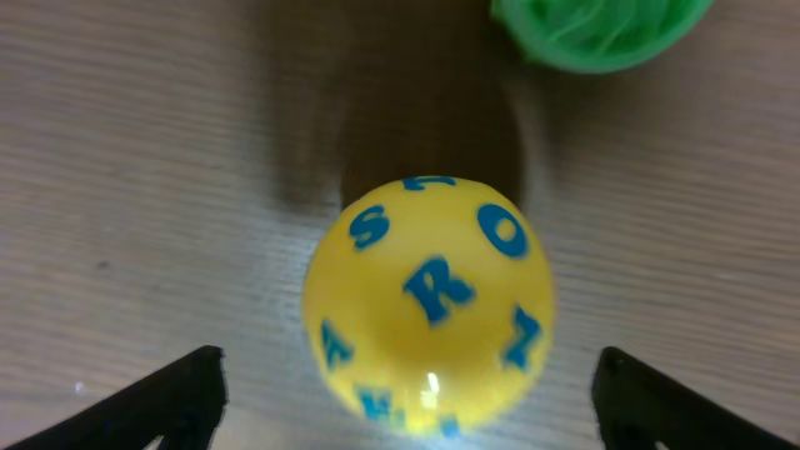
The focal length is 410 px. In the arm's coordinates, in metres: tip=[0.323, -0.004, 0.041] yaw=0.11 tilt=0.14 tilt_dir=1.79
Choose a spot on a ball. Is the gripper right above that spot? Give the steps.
Ball: at (429, 304)
Going straight down, the gripper lands at: (398, 369)
Gap right in the picture ~ 0.007 m
Gap up in the picture ~ 0.023 m
Picture right, in the arm's axes = (cos(yaw), sin(yaw)) = (cos(0.11), sin(0.11)) = (0.994, 0.110)
Picture up, in the arm's axes = (-sin(yaw), cos(yaw)) = (-0.110, 0.994)
Move = gap right * picture right + gap up * picture up = 0.007 * (0.994, 0.110) + 0.023 * (-0.110, 0.994) = (0.004, 0.024) m
Goal = tip + move = (0.323, -0.004) + (0.004, 0.024) = (0.327, 0.020) m
Length of the move = sqrt(0.004**2 + 0.024**2) = 0.024 m
Lined up (within 0.02 m)? 0.024 >= 0.02, so no
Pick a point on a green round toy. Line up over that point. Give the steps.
Green round toy: at (590, 36)
Going straight down, the gripper lands at: (398, 369)
Gap right in the picture ~ 0.044 m
Gap up in the picture ~ 0.075 m
Picture right, in the arm's axes = (cos(yaw), sin(yaw)) = (cos(0.11), sin(0.11)) = (0.994, 0.110)
Picture up, in the arm's axes = (-sin(yaw), cos(yaw)) = (-0.110, 0.994)
Move = gap right * picture right + gap up * picture up = 0.044 * (0.994, 0.110) + 0.075 * (-0.110, 0.994) = (0.035, 0.079) m
Goal = tip + move = (0.323, -0.004) + (0.035, 0.079) = (0.358, 0.075) m
Length of the move = sqrt(0.035**2 + 0.079**2) = 0.086 m
Lined up to begin with (within 0.02 m)? 0.086 >= 0.02, so no
